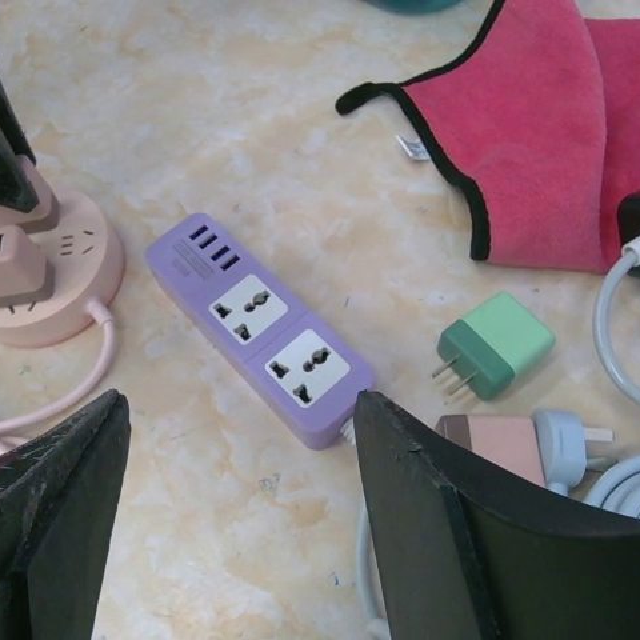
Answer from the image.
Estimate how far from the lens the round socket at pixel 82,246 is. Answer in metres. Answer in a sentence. The round socket at pixel 82,246 lies at roughly 0.366 metres from the camera.
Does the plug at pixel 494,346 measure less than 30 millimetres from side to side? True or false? False.
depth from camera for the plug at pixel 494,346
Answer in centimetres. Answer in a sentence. The plug at pixel 494,346 is at a depth of 29.9 centimetres.
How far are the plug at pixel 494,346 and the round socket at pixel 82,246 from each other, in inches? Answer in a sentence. distance from the plug at pixel 494,346 to the round socket at pixel 82,246 is roughly 9.9 inches
